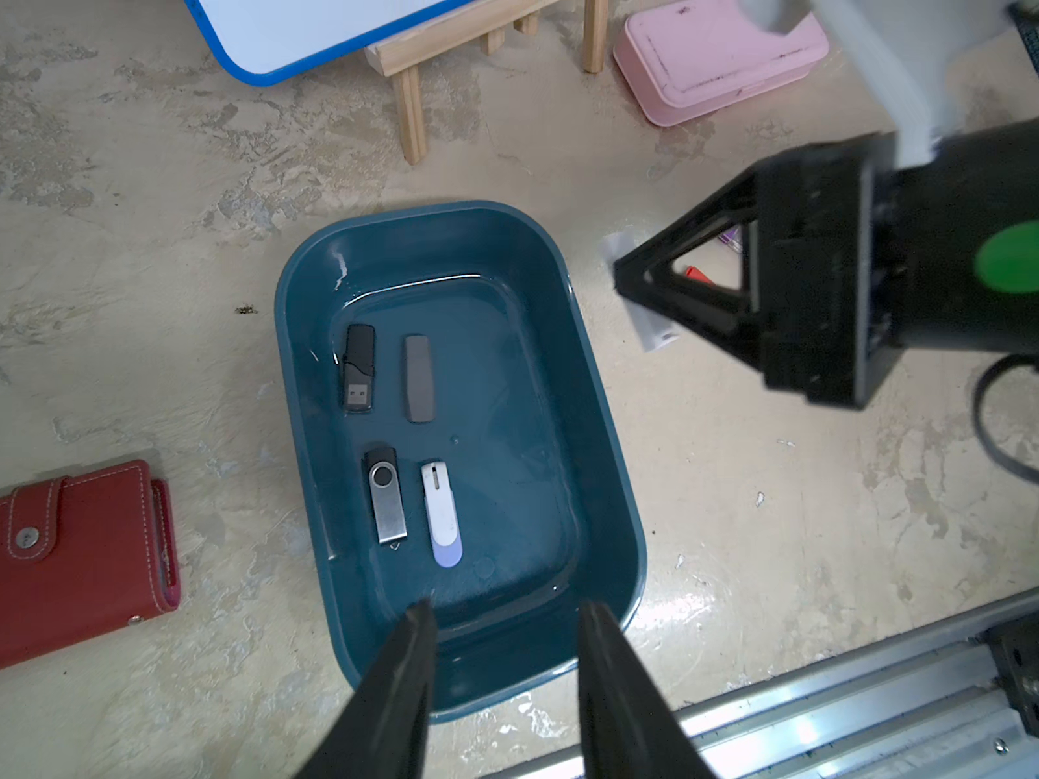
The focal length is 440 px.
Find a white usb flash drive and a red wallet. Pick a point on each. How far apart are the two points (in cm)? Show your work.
White usb flash drive: at (441, 507), depth ≈ 27.0 cm
Red wallet: at (47, 566), depth ≈ 22.0 cm
Offset across the image ≈ 19.2 cm
Depth offset = 27.0 − 22.0 = 5.0 cm
Total distance = √(offset across the image² + depth offset²) = √(19.2² + 5.0²) = 19.8 cm
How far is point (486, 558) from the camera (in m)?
0.276
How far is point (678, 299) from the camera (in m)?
0.179
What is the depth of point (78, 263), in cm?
27.1
